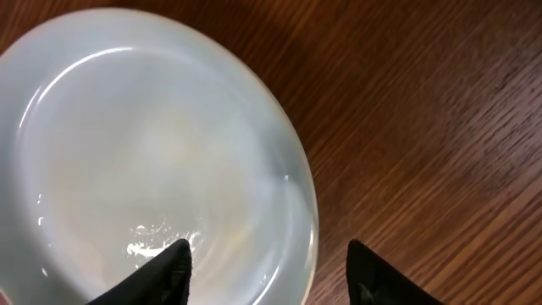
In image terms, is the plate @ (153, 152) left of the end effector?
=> yep
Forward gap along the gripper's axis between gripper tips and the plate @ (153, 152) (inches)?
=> 2.2 inches
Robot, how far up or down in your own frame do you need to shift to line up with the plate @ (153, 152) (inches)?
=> up 0.5 inches
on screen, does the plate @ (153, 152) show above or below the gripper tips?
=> above
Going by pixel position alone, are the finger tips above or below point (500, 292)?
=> above
